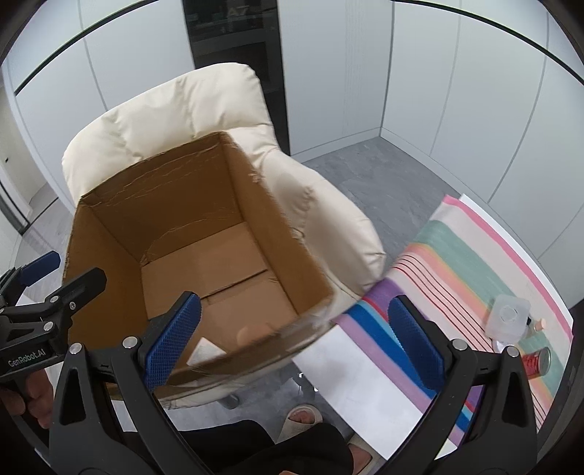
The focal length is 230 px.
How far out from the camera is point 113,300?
0.824ft

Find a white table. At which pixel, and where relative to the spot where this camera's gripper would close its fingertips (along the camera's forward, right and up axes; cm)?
(350, 369), offset (12.6, 7.7, -15.3)

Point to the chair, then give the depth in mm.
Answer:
[321,205], 357 mm

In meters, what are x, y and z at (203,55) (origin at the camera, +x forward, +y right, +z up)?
(0.602, -0.335, 0.650)

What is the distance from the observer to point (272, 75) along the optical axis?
31.79 inches

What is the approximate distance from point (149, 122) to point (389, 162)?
1274 mm

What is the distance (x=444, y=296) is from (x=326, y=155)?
3.801ft

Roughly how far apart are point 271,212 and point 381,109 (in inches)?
57.32

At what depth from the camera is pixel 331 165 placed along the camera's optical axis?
125.1cm

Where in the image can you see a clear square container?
(509, 318)

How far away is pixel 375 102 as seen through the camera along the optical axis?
120.7 cm

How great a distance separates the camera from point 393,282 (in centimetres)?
32.6

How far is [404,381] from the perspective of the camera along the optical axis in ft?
0.76

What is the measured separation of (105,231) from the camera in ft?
0.96

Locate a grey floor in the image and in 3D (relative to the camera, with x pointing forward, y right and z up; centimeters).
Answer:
(383, 175), at (117.8, 51.4, 30.4)

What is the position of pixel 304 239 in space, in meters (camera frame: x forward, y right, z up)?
(0.434, 0.023, -0.019)

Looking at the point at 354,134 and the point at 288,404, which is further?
the point at 354,134

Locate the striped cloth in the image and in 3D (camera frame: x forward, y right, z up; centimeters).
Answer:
(456, 263), at (33.4, 30.5, -6.3)

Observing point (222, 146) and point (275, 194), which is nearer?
point (222, 146)

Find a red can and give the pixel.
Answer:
[537, 362]

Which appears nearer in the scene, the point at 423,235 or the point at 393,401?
the point at 393,401

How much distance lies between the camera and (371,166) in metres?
1.23

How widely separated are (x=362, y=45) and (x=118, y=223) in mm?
1308
